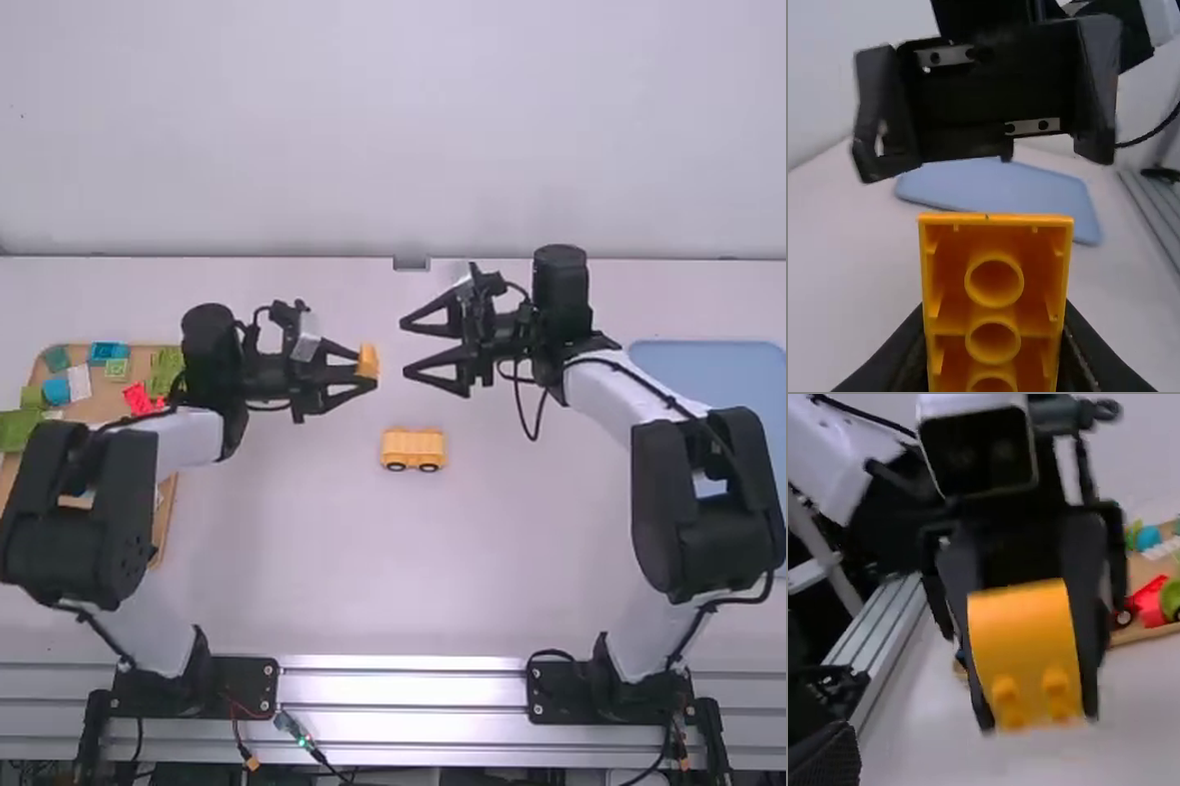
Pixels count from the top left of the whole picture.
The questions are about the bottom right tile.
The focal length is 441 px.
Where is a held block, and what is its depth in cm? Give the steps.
Position in the image: (1023, 655)
Edge pixels: (1013, 586), (1036, 724)
Span in pixels = √((1036 − 1013)² + (724 − 586)²) = 140 px
Actual span ≈ 4.6 cm
Distance from the camera = focal length × actual span ÷ span in pixels = 441 × 4.6 ÷ 140 = 14.5 cm
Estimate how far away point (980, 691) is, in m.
0.145
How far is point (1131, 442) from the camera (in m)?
0.791
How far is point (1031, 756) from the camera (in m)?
0.417
